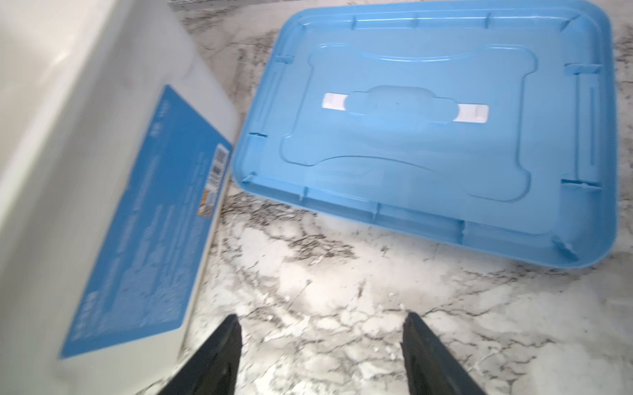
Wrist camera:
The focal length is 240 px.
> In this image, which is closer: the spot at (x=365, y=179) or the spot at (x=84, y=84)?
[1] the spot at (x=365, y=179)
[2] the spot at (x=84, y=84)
2
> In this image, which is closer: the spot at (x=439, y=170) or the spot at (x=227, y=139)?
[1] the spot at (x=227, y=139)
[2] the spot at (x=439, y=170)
2
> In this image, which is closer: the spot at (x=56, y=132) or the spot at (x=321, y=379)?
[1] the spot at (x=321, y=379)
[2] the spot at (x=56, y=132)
2
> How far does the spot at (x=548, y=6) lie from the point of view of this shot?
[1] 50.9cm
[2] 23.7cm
2
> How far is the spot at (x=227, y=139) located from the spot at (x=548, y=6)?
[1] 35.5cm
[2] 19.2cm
1
